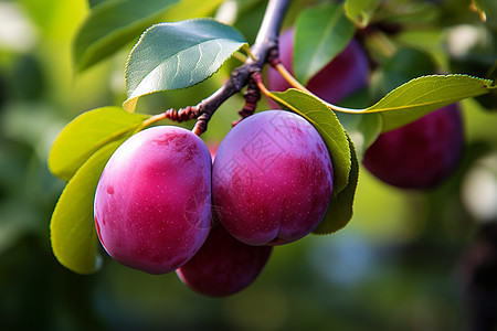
Along the viewing direction, how far away is the plum stem at pixel column 298, row 87?
I'd say 30.0 cm.
The plum at pixel column 155, row 200 or the spot at pixel column 430, row 23: which one is farther away from the camera?
The spot at pixel column 430, row 23 sits farther back.
How far does the camera sit from the green leaf at pixel column 80, row 216?
29.5 cm.
Which one's nearer, the spot at pixel column 340, row 19 or the spot at pixel column 147, row 167?
That's the spot at pixel column 147, row 167.
camera to the spot at pixel column 240, row 278 distance pls
30.2 cm or so.
